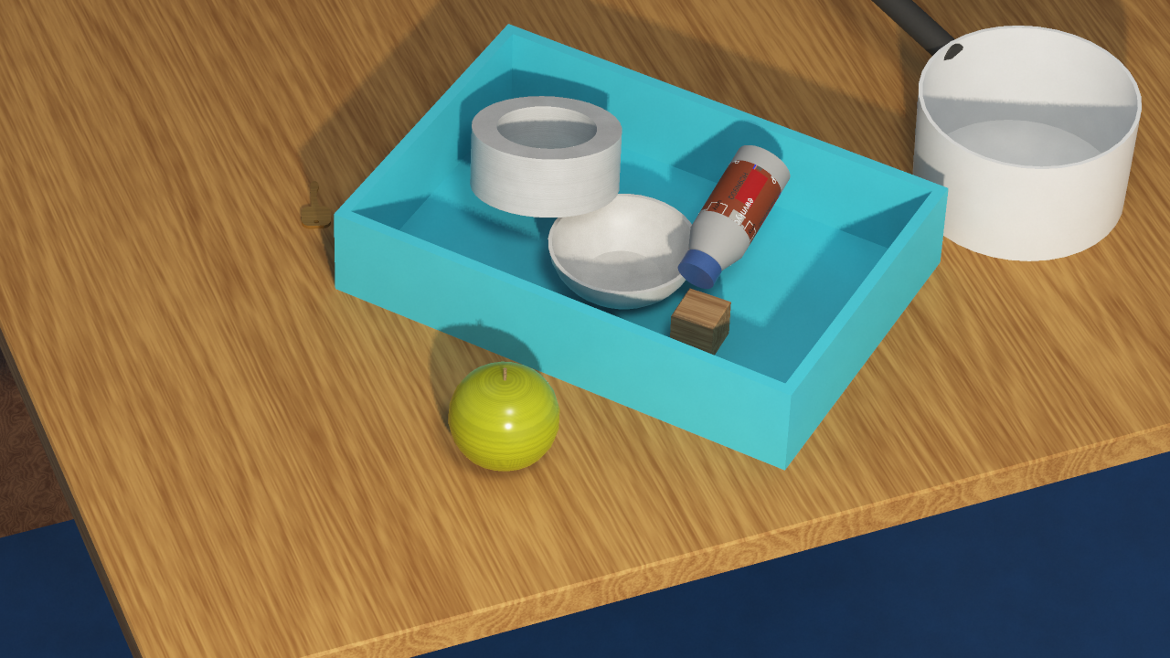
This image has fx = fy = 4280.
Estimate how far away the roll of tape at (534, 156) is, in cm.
321.7
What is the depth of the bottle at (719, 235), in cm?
324.5
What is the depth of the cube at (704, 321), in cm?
332.1
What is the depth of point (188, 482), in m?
3.06
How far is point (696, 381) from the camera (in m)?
3.08
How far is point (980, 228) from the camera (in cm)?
324.8
